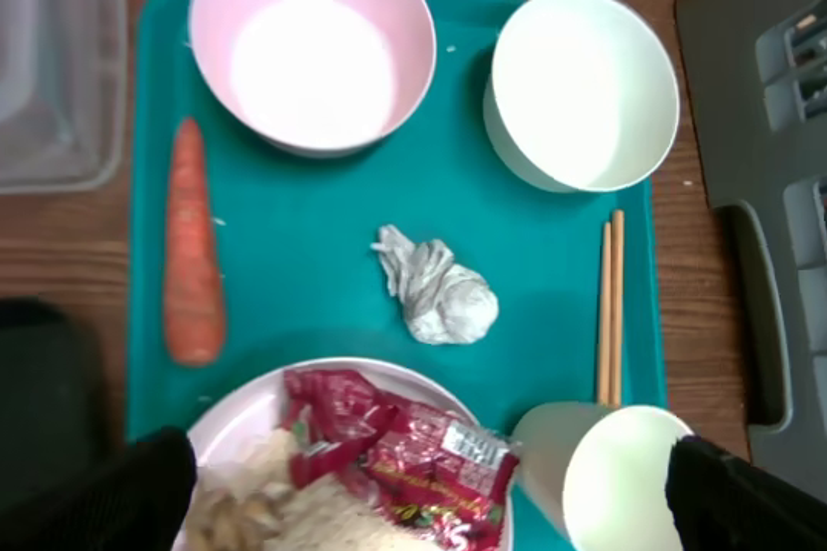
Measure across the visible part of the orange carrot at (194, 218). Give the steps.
Actual size ~ 12.8 cm
Opposite edges: (194, 120), (194, 366)
Apparent size = 366 - 120 = 246 px
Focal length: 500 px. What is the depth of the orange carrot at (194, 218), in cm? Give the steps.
Depth = focal length * actual size / apparent size = 500 * 12.8 / 246 = 26.0 cm
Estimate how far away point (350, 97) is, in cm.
27.9
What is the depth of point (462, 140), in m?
0.309
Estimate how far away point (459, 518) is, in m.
0.249
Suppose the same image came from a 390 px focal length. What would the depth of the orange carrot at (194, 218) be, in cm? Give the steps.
Depth = focal length * actual size / apparent size = 390 * 12.8 / 246 = 20.3 cm
